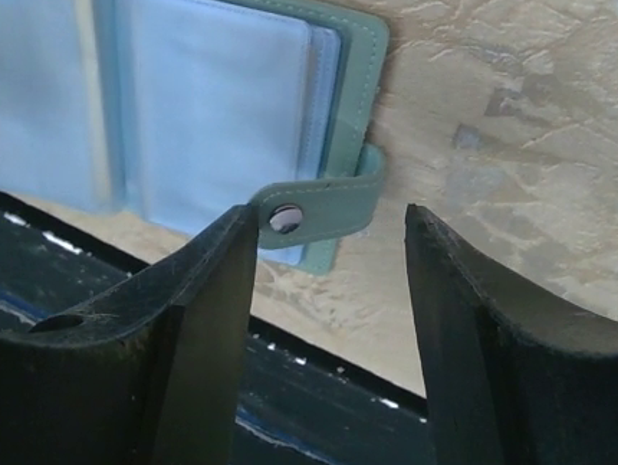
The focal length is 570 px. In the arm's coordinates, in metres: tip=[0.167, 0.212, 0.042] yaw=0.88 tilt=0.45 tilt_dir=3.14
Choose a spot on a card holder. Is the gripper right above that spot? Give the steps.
Card holder: at (88, 74)
Spot straight below the gripper: (346, 186)
Error right in the image ≈ -0.085 m
Error up in the image ≈ 0.023 m
Image right, in the arm's axes = (cos(yaw), sin(yaw)) = (cos(0.88), sin(0.88)) = (0.637, 0.771)
Image up, in the arm's axes = (-sin(yaw), cos(yaw)) = (-0.771, 0.637)
Move = error right * image right + error up * image up = -0.085 * (0.637, 0.771) + 0.023 * (-0.771, 0.637) = (-0.072, -0.051) m
Target = tip + move = (0.167, 0.212) + (-0.072, -0.051) = (0.095, 0.161) m
Length of the move = sqrt((-0.072)^2 + (-0.051)^2) = 0.088 m
Lined up (within 0.02 m)? 0.088 >= 0.02, so no
